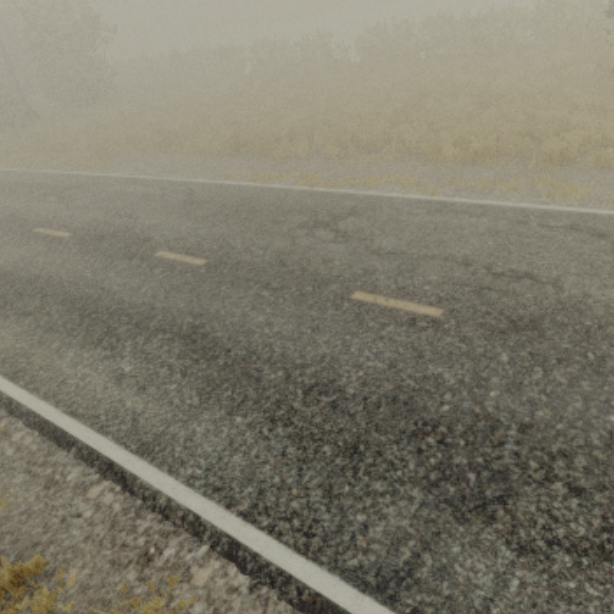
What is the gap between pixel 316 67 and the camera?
2685cm

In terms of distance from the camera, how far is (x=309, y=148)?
1617 centimetres

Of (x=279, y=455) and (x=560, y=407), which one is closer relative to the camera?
(x=560, y=407)

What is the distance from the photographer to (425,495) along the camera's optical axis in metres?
5.29

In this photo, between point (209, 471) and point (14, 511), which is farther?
point (14, 511)

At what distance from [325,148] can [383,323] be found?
351 inches

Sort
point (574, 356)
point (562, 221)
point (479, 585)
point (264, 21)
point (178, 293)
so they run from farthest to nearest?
1. point (264, 21)
2. point (178, 293)
3. point (562, 221)
4. point (574, 356)
5. point (479, 585)

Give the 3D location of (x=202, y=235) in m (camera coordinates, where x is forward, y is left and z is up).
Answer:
(11.83, 2.12, 1.53)

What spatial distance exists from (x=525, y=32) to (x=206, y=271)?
65.9ft

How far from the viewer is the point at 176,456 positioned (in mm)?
6713

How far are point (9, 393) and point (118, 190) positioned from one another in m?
8.94

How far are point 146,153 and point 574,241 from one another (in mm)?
16137

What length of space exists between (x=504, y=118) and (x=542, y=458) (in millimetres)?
12125

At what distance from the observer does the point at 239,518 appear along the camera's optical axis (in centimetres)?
577

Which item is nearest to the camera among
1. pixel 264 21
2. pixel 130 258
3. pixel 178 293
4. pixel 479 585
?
pixel 479 585

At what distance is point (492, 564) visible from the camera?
461 centimetres

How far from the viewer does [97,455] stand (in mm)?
7190

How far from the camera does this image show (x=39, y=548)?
6404 millimetres

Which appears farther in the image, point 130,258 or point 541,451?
point 130,258

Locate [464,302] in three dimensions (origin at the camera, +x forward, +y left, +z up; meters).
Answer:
(7.51, -2.16, 0.09)

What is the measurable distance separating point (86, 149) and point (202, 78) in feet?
37.9

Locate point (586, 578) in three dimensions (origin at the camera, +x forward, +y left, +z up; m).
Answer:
(4.29, -2.16, -2.06)

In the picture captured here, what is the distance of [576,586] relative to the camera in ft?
14.0
